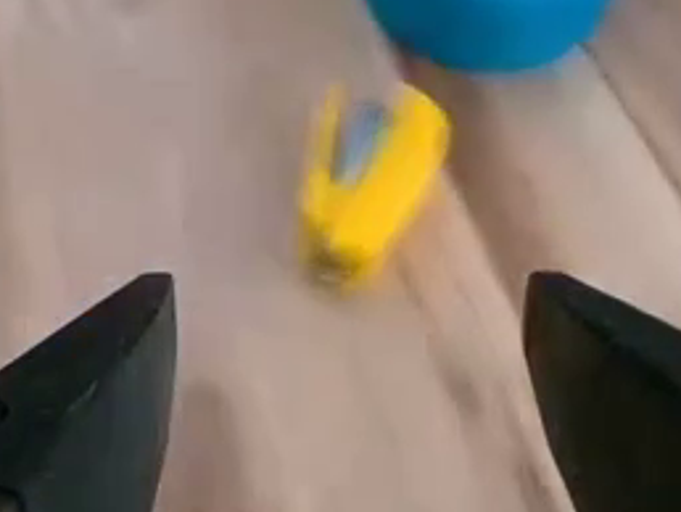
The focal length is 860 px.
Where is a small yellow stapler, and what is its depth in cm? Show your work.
Position in the image: (370, 178)
Edge pixels: (306, 164), (426, 204)
Size in the image = √((426 - 306)² + (204 - 164)²) = 126 px
Physical size ≈ 2.5 cm
Depth = focal length · physical size / size in the image = 860 · 2.5 / 126 = 17.1 cm
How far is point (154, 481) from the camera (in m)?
0.09
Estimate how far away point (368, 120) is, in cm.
17.5
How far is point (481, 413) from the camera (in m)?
0.16
